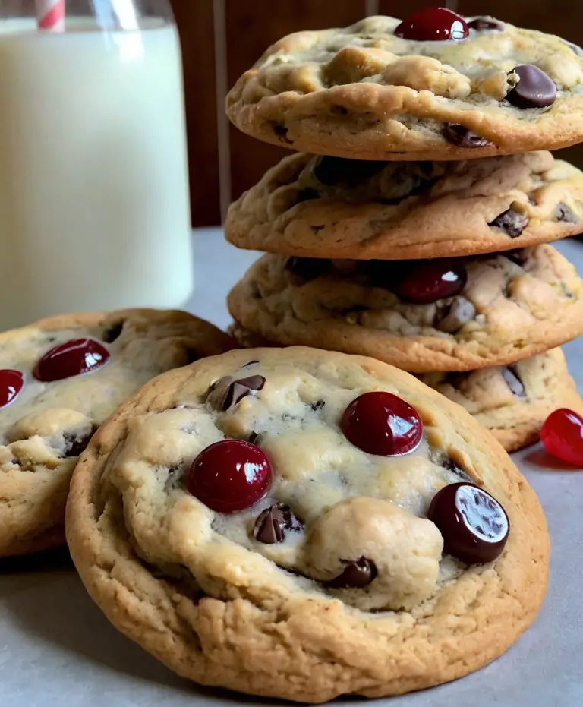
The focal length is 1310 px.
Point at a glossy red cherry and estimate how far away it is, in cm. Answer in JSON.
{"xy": [229, 476], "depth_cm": 22.7}
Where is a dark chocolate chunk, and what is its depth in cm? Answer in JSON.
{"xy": [470, 522], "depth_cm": 22.7}
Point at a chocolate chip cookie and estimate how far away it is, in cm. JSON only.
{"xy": [306, 526], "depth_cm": 22.6}
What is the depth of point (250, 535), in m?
0.22
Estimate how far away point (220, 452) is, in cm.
23.1
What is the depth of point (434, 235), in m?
0.26
